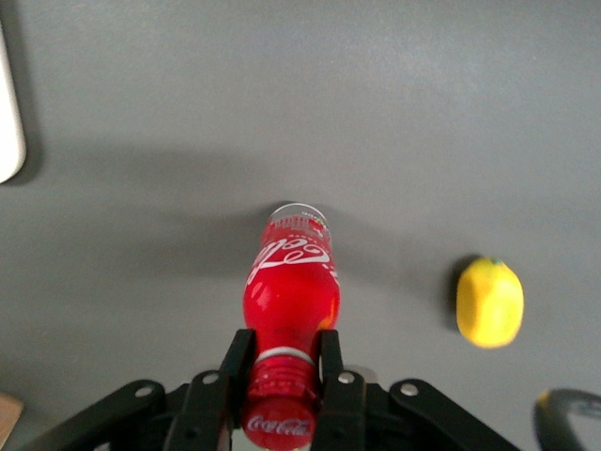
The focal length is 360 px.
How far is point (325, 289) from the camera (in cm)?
16.5
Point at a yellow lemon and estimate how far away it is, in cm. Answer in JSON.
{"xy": [489, 303], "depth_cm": 29.0}
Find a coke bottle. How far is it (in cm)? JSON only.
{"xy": [291, 291], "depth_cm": 15.8}
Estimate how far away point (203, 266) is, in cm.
32.1
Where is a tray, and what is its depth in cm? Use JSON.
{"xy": [8, 114], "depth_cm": 27.0}
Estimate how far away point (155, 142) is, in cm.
28.3
